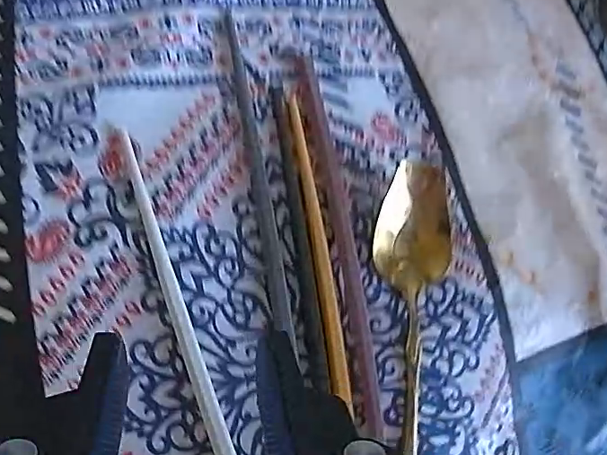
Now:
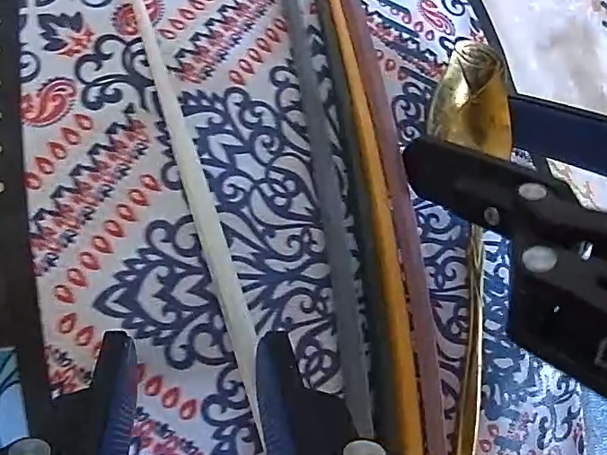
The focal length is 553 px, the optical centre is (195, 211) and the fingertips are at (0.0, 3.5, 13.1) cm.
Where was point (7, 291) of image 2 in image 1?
[22, 399]
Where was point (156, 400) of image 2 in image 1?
out of view
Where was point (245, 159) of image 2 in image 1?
[211, 284]
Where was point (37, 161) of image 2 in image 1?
[40, 294]
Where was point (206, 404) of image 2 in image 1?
out of view
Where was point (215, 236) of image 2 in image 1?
[187, 349]
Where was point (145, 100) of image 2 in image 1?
[126, 238]
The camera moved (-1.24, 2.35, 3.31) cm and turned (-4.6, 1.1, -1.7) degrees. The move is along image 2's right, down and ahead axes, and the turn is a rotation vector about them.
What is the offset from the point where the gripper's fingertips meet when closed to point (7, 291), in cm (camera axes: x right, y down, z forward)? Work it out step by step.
Match in image 1: (22, 399)
Lens distortion: too large to triangulate
Depth by eye ~ 12.6 cm
Right of the camera ~ -4.5 cm
Down from the camera ~ 1.9 cm
From the fingertips = (right, down, depth) - fingertips = (-4.5, 1.9, 12.6) - (0.0, 3.5, 13.1) = (-4.5, -1.6, -0.5) cm
Would the fingertips close on that exact spot? maybe
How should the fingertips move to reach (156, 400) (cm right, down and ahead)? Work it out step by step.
Match in image 1: out of view, so can't triangulate
Depth by eye ~ 12.6 cm
Right of the camera ~ -0.9 cm
Down from the camera ~ 4.5 cm
From the fingertips = (right, down, depth) - fingertips = (-0.9, 4.5, 12.6) - (0.0, 3.5, 13.1) = (-0.9, 1.0, -0.5) cm
Would the fingertips close on that exact spot? yes
